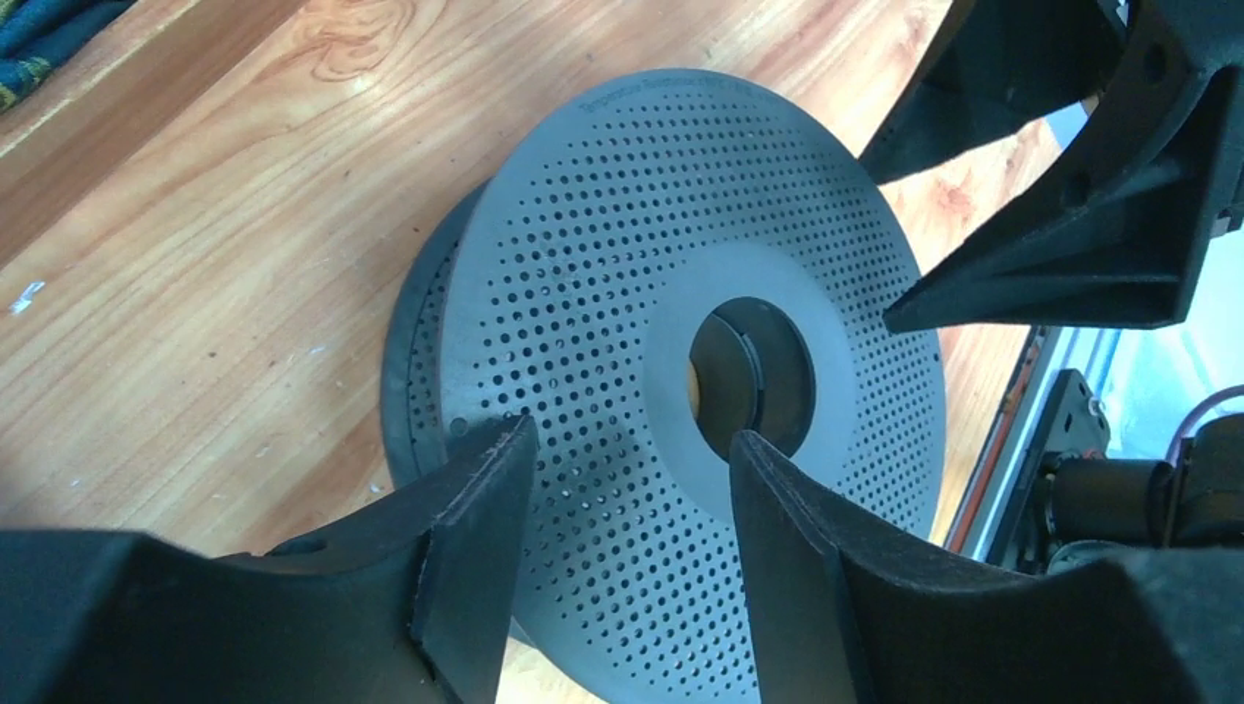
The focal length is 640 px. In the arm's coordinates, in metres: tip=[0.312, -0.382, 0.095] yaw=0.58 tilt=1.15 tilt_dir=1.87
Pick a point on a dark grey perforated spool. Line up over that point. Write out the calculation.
Dark grey perforated spool: at (679, 198)
Where the gripper would land: (595, 440)
Offset right in the image ≈ 0.025 m
Offset up in the image ≈ 0.073 m
Image right, in the arm's axes = (cos(yaw), sin(yaw)) = (cos(0.58), sin(0.58)) = (0.836, 0.548)
Image up, in the arm's axes = (-sin(yaw), cos(yaw)) = (-0.548, 0.836)
Move = offset right · image right + offset up · image up = 0.025 · (0.836, 0.548) + 0.073 · (-0.548, 0.836) = (-0.019, 0.075) m
New position = tip + move = (0.312, -0.382) + (-0.019, 0.075) = (0.293, -0.307) m
Distance to move = √((-0.019)² + 0.075²) = 0.077 m
Already lined up (within 0.02 m)? 0.077 ≥ 0.02, so no
